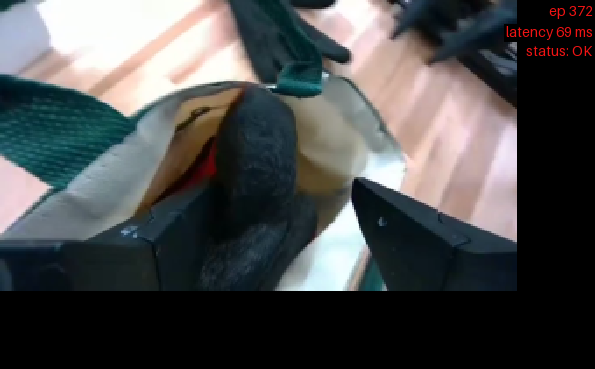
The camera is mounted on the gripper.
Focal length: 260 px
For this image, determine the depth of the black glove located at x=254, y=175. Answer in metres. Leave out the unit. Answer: 0.102
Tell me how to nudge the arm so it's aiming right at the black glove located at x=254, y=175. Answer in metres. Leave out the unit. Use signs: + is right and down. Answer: -0.012, -0.010
